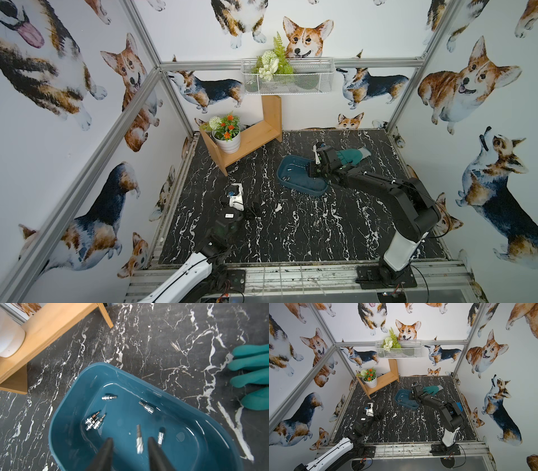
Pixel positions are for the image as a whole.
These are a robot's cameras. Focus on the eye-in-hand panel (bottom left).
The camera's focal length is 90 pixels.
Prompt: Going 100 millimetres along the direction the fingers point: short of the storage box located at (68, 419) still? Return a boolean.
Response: False

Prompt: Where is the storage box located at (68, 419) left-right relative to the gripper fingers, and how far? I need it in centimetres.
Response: 12.6 left

